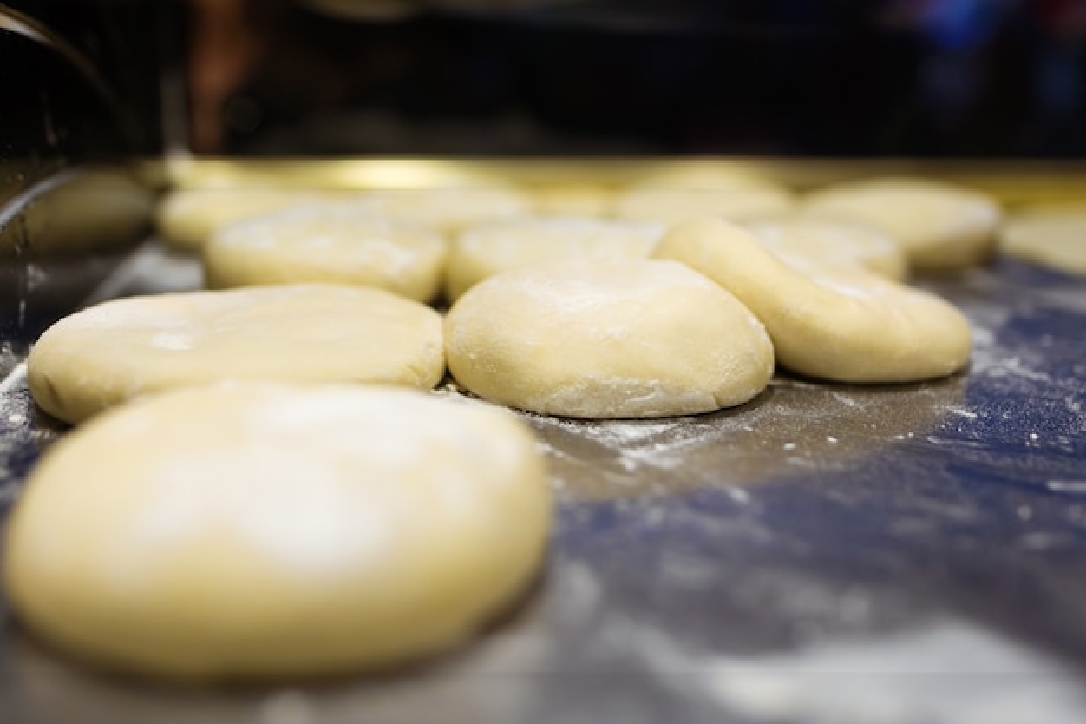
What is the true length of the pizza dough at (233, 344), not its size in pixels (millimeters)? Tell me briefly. I'd say 125 mm.
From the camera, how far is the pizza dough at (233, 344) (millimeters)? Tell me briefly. That's 454 mm.
